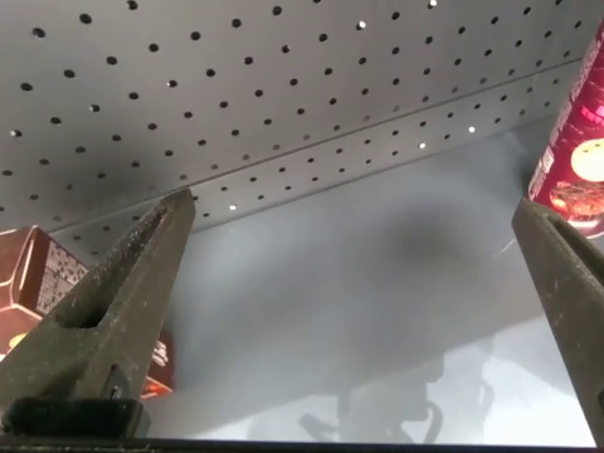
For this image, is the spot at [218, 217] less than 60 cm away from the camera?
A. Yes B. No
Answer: A.
